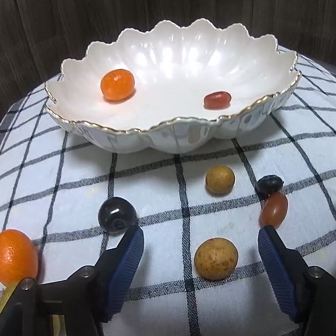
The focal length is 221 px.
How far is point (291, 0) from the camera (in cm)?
39.6
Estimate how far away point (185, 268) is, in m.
0.136
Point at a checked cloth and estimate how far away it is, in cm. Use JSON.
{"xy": [167, 316], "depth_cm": 11.4}
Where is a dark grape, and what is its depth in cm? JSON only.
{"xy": [117, 215], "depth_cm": 14.3}
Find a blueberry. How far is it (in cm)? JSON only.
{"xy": [270, 183], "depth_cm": 16.0}
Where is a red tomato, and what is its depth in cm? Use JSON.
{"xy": [217, 100], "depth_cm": 22.7}
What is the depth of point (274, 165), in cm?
19.2
